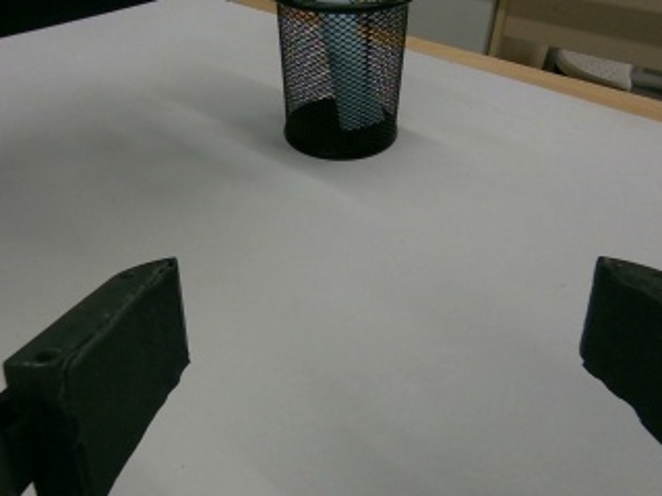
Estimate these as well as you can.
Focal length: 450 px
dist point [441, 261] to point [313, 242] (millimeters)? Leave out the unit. 69
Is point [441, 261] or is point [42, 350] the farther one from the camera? point [441, 261]
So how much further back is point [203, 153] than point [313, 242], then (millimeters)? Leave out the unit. 69
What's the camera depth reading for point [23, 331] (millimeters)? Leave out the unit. 204
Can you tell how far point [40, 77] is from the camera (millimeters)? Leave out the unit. 414
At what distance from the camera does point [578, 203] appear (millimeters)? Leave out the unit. 266
